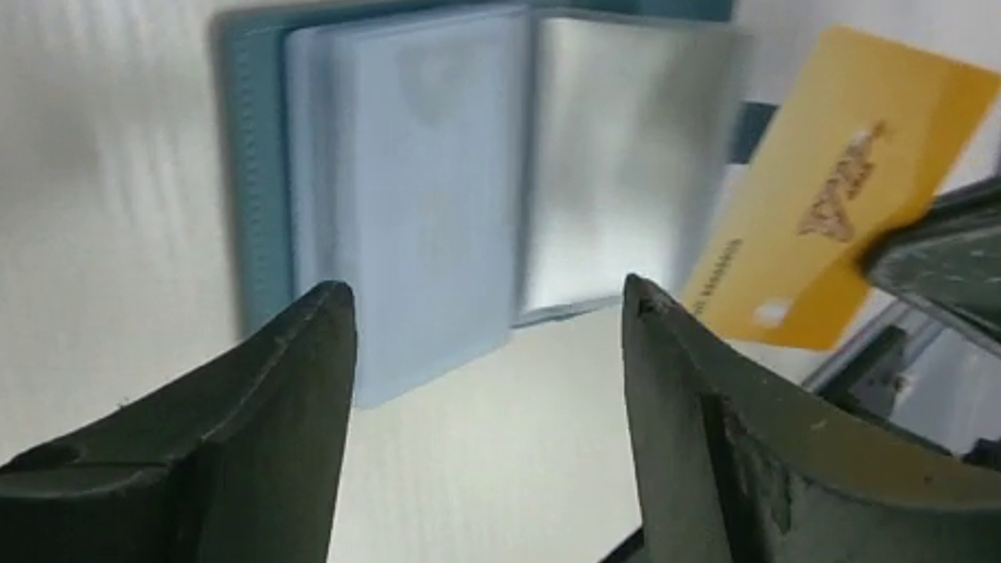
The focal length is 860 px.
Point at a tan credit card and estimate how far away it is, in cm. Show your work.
Location: (879, 115)
Edges: (749, 339), (918, 50)
Span in the image = √((918 − 749)² + (339 − 50)²) = 335 px
Real span ≈ 8.3 cm
Depth = focal length × real span / span in the image = 860 × 8.3 / 335 = 21.3 cm
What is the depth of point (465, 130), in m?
0.213
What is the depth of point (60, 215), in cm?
16.5
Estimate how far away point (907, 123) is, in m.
0.205
